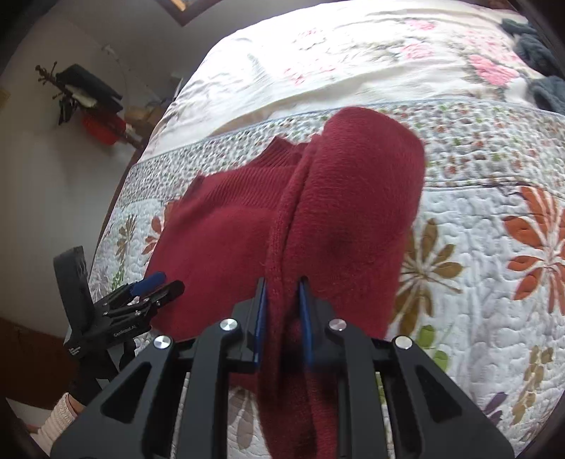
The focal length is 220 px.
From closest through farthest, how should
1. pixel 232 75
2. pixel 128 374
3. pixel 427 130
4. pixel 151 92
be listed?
1. pixel 128 374
2. pixel 427 130
3. pixel 232 75
4. pixel 151 92

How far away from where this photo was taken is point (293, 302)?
0.340ft

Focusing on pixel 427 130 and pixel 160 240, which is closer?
pixel 427 130

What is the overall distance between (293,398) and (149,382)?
82 mm

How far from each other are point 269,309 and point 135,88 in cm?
267.9

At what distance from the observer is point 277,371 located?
0.317 feet

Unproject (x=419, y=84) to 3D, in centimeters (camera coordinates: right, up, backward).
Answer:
(23.4, 25.4, -25.3)

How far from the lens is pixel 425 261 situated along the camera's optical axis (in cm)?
18.8

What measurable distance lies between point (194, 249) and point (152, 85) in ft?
8.307

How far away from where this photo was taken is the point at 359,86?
0.314 metres

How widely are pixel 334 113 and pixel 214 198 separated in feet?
0.789

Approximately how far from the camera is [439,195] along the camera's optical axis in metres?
0.202

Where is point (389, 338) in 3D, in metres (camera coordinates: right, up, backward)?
(0.103, -0.102, -0.174)

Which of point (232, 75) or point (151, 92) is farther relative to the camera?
point (151, 92)

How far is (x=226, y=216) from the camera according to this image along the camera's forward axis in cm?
29.6

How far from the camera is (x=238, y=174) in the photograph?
0.326 meters

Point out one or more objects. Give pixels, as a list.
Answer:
- quilt (495, 318)
- pale cuff (58, 416)

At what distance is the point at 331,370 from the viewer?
6.3 cm
